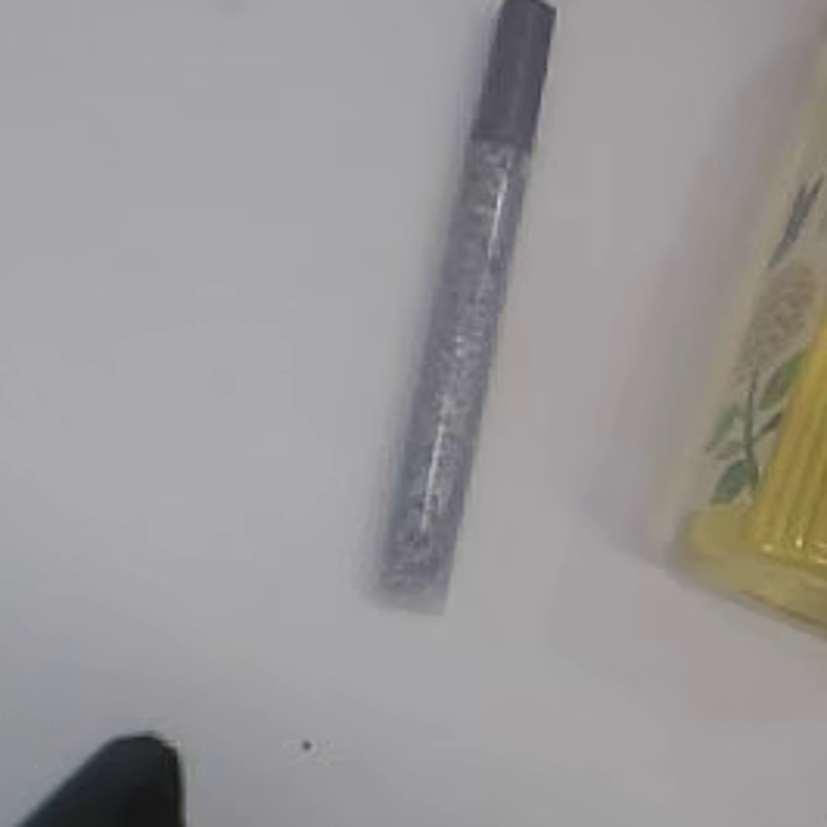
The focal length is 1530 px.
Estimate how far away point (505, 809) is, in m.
0.305
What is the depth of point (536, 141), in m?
0.325
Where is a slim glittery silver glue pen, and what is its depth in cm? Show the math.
Pixel: (467, 306)
Opposite edges: (429, 295), (502, 310)
Span in pixels = √((502 - 429)² + (310 - 295)²) = 75 px
Actual span ≈ 1.5 cm
Distance from the camera = focal length · actual span / span in pixels = 1530 · 1.5 / 75 = 30.6 cm
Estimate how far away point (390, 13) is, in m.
0.321
